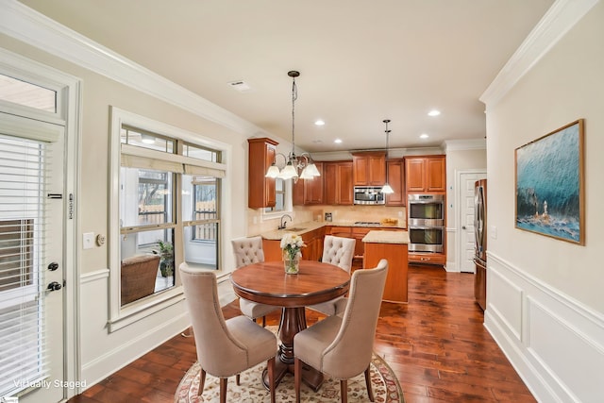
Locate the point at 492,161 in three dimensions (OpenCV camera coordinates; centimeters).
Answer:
(218, -45, 318)

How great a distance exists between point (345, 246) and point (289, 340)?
1.25m

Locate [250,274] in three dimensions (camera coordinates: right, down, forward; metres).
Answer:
(-0.47, 0.66, 2.53)

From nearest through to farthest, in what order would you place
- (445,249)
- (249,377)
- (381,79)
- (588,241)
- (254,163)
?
(588,241) < (249,377) < (381,79) < (254,163) < (445,249)

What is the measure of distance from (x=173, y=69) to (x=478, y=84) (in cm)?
309

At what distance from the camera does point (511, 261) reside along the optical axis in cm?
265

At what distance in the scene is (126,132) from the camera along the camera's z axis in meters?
2.66

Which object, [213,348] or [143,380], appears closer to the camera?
[213,348]

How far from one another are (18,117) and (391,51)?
2696mm

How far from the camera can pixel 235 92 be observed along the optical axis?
314 centimetres

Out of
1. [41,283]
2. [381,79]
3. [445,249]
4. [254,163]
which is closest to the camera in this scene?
[41,283]

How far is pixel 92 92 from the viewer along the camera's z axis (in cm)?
226

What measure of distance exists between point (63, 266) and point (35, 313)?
1.10ft

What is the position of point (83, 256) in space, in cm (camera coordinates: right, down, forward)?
(-174, 44, 221)

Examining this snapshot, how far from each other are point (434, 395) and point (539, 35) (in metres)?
2.75

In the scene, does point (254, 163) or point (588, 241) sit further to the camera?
point (254, 163)

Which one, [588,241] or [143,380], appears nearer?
[588,241]

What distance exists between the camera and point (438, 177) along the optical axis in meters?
5.93

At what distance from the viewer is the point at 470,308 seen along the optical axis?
384cm

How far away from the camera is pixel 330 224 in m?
6.86

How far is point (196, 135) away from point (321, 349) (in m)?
2.72

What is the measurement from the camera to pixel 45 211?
1.96 metres

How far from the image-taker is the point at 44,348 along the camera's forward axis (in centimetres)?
194
